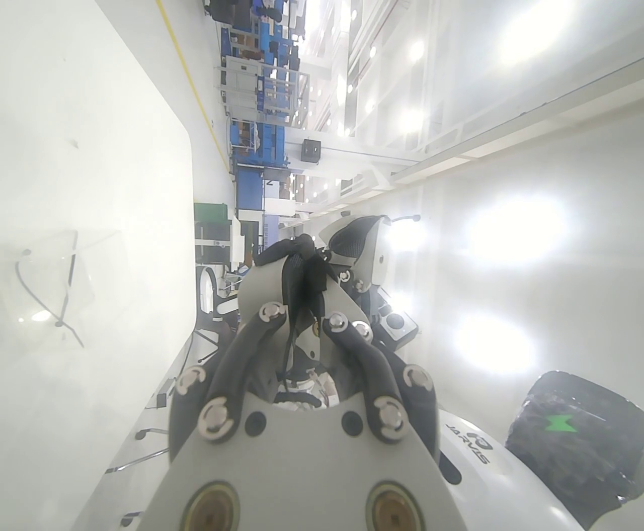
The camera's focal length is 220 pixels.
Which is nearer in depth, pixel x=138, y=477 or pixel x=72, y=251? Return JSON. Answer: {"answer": "pixel x=72, y=251"}
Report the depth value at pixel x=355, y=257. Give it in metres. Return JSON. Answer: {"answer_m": 0.161}
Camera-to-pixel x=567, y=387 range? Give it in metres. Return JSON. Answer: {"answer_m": 0.461}
